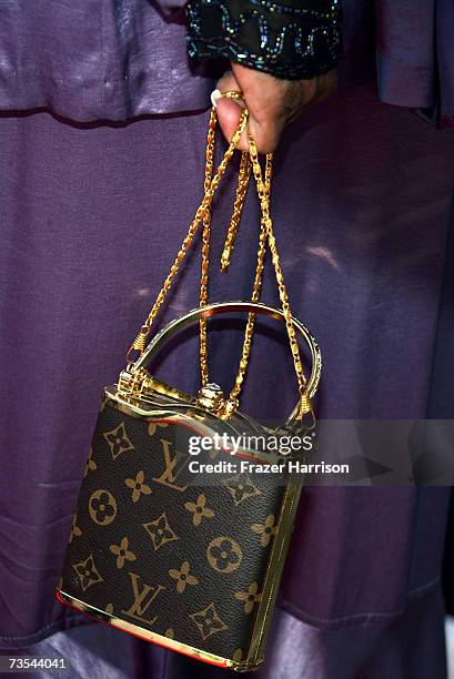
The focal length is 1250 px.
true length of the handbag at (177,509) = 0.40 metres
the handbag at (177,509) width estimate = 0.15 metres
